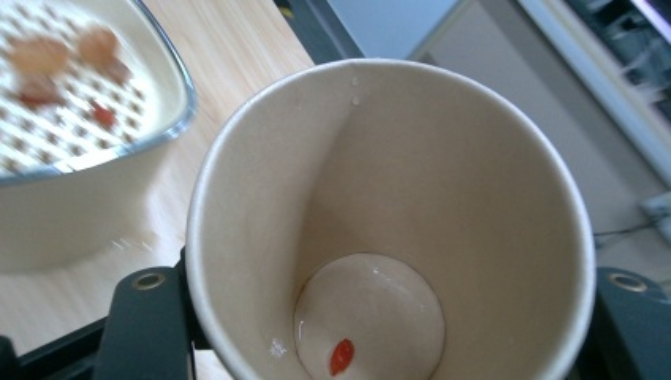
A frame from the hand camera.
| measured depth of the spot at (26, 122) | 16.6 cm. |
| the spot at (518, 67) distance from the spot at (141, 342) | 142.7 cm. |
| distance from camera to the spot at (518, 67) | 121.8 cm. |
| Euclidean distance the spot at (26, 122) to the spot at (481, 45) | 142.1 cm. |
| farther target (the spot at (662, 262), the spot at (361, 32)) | The spot at (361, 32). |
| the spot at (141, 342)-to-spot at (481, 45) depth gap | 123.4 cm. |
